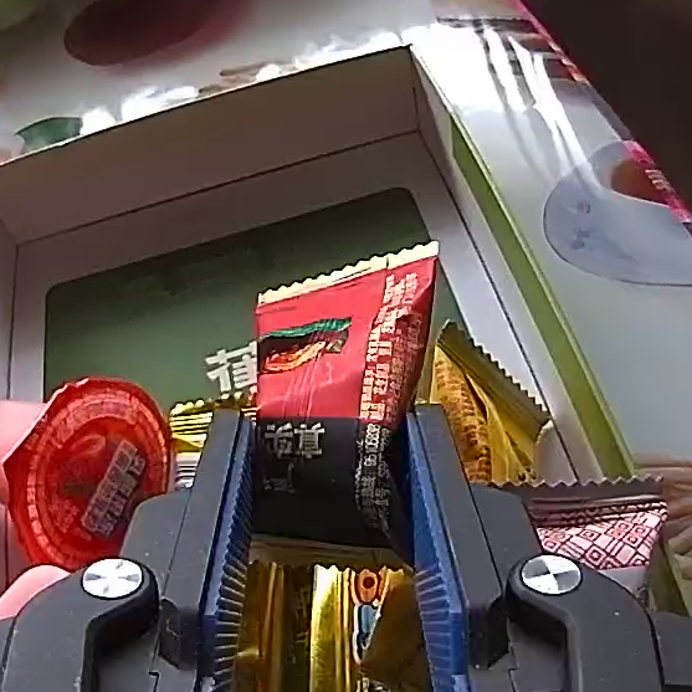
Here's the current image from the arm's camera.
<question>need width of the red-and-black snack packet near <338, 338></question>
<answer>26mm.</answer>
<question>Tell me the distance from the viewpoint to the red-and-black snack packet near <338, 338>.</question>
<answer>131mm.</answer>
